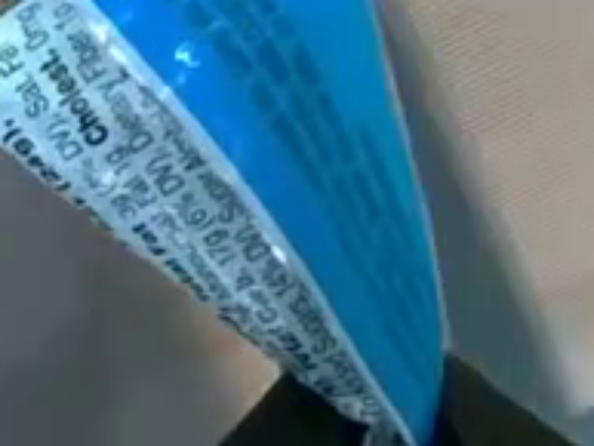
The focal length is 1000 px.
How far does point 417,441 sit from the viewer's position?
85 mm

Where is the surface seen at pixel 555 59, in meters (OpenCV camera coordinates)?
(0.062, -0.039, 0.241)

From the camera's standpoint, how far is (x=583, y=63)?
9.52 inches

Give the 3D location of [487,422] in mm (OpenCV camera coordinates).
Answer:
(16, 17, 86)

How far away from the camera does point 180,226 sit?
0.076 meters

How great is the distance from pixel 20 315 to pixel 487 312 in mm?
121

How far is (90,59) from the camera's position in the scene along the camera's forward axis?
0.239ft

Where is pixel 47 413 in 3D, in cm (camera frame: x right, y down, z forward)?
(-6.6, 5.0, 26.2)

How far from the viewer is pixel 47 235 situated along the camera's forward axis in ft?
0.812

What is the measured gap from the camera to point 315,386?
0.084 metres

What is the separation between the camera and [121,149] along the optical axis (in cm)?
7.4

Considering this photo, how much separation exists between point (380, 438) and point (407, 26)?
0.549 feet

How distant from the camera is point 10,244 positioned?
0.248 metres

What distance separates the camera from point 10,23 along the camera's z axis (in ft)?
0.240

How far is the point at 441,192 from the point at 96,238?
0.087 meters

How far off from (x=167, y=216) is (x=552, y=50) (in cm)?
18.4

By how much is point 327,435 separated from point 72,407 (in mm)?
191
